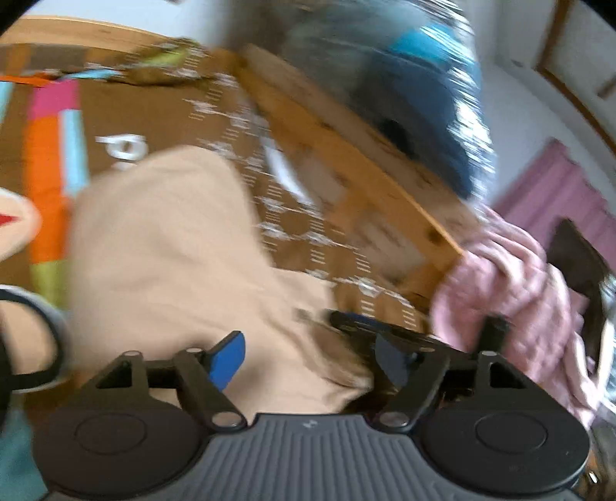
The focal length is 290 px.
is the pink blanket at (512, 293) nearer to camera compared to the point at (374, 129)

yes

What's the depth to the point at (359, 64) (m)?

about 0.406 m

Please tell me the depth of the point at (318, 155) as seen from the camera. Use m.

about 0.548 m

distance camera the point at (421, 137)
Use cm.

about 42.3 cm

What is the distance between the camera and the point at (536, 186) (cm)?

about 214.8 cm

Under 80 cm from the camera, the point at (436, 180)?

yes

